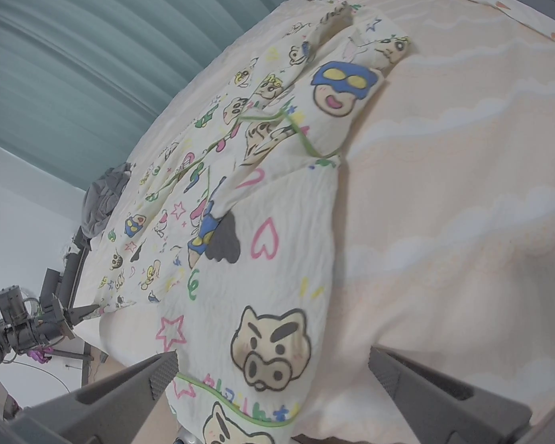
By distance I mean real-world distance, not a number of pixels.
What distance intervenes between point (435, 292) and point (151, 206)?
0.36 meters

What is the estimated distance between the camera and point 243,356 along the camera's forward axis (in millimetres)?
92

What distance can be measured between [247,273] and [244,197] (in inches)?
1.71

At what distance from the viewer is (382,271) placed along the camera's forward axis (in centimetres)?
9.4

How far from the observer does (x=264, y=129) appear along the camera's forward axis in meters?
0.18

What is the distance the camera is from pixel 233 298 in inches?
4.35

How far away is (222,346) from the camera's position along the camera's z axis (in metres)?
0.10

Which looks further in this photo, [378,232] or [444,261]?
[378,232]

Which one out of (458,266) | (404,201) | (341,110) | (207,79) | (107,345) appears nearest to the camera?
(458,266)

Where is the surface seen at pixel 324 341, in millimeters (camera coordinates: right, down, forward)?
(24, 60, 93)

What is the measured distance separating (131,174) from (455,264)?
1.11m

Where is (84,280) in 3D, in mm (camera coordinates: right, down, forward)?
(-957, 254, 745)

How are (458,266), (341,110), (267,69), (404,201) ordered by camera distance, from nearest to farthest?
(458,266)
(404,201)
(341,110)
(267,69)

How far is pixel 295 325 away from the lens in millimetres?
88

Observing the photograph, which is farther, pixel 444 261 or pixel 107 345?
pixel 107 345

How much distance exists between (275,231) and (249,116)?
0.15 m

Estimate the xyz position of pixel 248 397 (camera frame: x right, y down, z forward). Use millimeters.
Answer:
(-14, 87, 80)

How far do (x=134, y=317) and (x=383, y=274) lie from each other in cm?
30.6

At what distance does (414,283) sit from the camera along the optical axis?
0.08 m

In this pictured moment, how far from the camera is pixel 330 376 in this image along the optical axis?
8.3 centimetres

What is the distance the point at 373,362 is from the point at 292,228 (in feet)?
0.25

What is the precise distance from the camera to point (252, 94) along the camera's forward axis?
233 mm

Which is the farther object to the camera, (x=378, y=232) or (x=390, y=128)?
(x=390, y=128)
